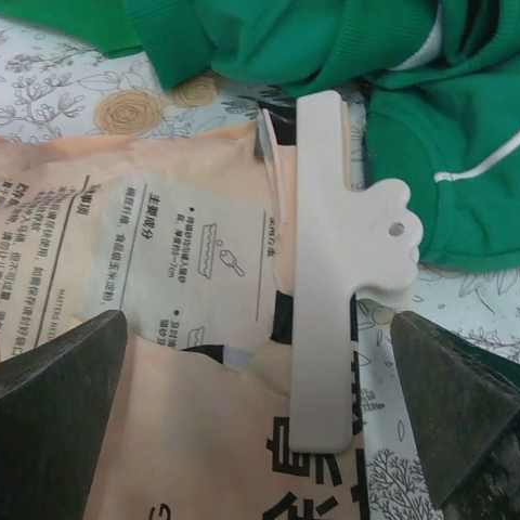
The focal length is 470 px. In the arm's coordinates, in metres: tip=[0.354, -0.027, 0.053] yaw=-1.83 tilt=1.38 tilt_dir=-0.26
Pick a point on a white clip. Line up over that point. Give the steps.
White clip: pixel (359, 230)
Where the gripper would land: (260, 343)
Offset right in the image ~ 0.037 m
Offset up in the image ~ 0.038 m
Image right, in the arm's axes = (cos(yaw), sin(yaw)) = (cos(-1.83), sin(-1.83)) = (-0.256, -0.967)
Image up, in the arm's axes = (-sin(yaw), cos(yaw)) = (0.967, -0.256)
Move = offset right * image right + offset up * image up = 0.037 * (-0.256, -0.967) + 0.038 * (0.967, -0.256) = (0.027, -0.046) m
Target = tip + move = (0.354, -0.027) + (0.027, -0.046) = (0.381, -0.073) m
Distance to move = sqrt(0.027**2 + (-0.046)**2) = 0.053 m
Lined up to begin with (within 0.02 m)? 0.053 >= 0.02, so no
